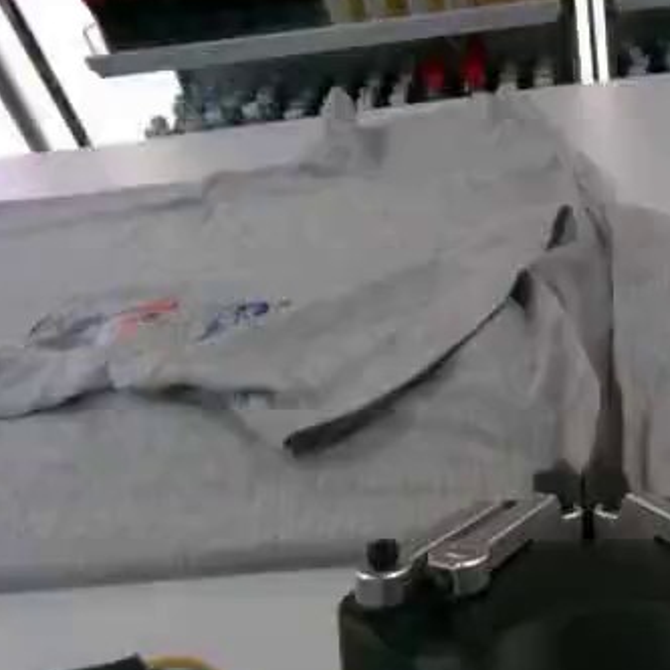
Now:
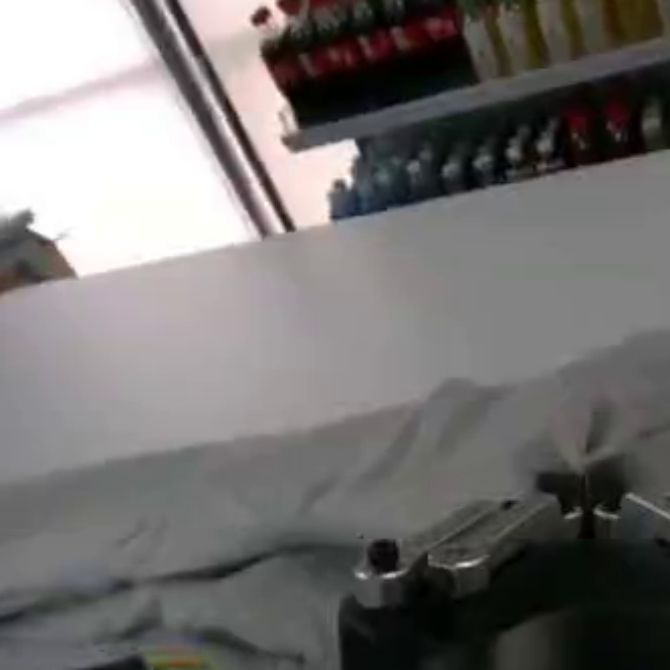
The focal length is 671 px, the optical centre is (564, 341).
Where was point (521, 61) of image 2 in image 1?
[376, 6]
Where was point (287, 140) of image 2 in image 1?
[94, 63]
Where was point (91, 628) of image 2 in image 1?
out of view
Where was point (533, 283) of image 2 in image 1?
[403, 198]
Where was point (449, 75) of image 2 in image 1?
[293, 11]
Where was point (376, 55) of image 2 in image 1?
out of view
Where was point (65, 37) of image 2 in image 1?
out of view
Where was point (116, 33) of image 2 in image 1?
out of view
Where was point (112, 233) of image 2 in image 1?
out of view
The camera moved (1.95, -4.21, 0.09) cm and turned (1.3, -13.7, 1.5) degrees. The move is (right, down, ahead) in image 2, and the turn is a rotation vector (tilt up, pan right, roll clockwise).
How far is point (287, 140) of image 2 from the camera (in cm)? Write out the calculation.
Same point in image 1: (94, 63)
Lens distortion: too large to triangulate
Depth by eye ≈ 144.0 cm
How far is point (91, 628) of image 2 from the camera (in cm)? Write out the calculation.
Same point in image 1: out of view, so can't triangulate
Depth by eye ≈ 28.2 cm
